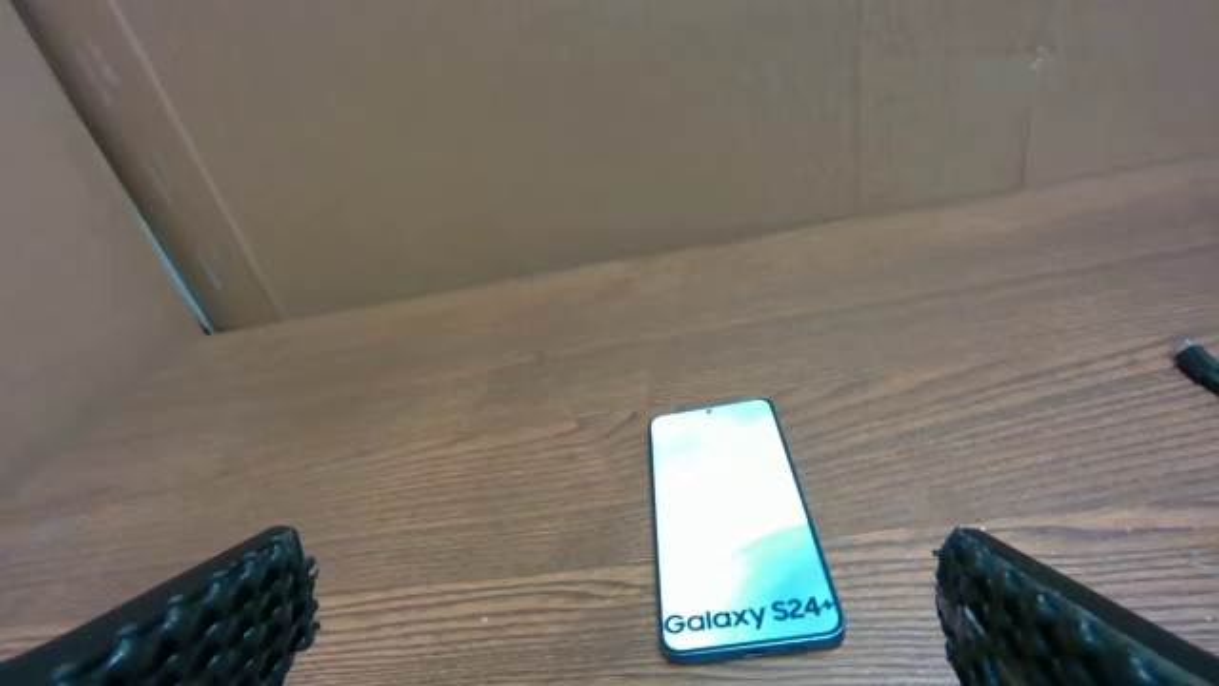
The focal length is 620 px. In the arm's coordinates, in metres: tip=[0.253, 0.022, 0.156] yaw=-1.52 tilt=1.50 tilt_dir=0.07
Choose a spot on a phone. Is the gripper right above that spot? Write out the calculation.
Phone: pixel (747, 597)
Where the gripper would land: below the picture
Error right in the picture ≈ 0.029 m
Error up in the picture ≈ 0.104 m
Picture right, in the arm's axes = (cos(yaw), sin(yaw)) = (cos(-1.52), sin(-1.52)) = (0.051, -0.999)
Picture up, in the arm's axes = (-sin(yaw), cos(yaw)) = (0.999, 0.051)
Move = error right × picture right + error up × picture up = 0.029 × (0.051, -0.999) + 0.104 × (0.999, 0.051) = (0.105, -0.024) m
New position = tip + move = (0.253, 0.022) + (0.105, -0.024) = (0.358, -0.002) m
Length of the move = √(0.105² + (-0.024)²) = 0.108 m
Lined up (within 0.02 m)? 0.108 ≥ 0.02, so no
